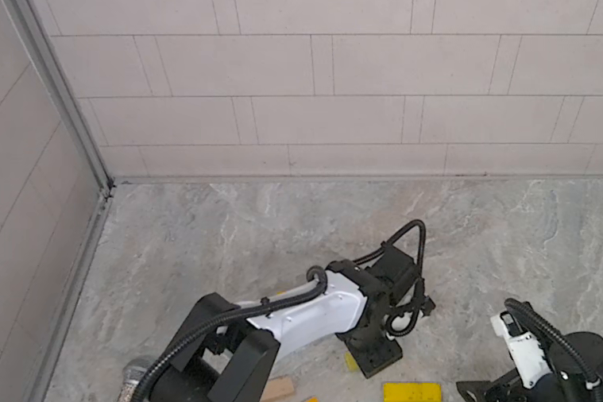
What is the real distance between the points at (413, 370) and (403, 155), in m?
0.466
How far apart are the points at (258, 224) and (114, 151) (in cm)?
34.3
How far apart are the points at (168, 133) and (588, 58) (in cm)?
80.0
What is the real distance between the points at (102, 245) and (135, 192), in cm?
14.1
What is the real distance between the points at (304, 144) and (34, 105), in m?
0.495
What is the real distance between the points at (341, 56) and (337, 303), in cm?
55.1
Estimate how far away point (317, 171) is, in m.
1.252
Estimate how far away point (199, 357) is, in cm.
57.2
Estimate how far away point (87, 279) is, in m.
1.070
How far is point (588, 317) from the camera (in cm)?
102.2
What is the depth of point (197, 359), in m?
0.563
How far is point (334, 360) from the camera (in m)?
0.965
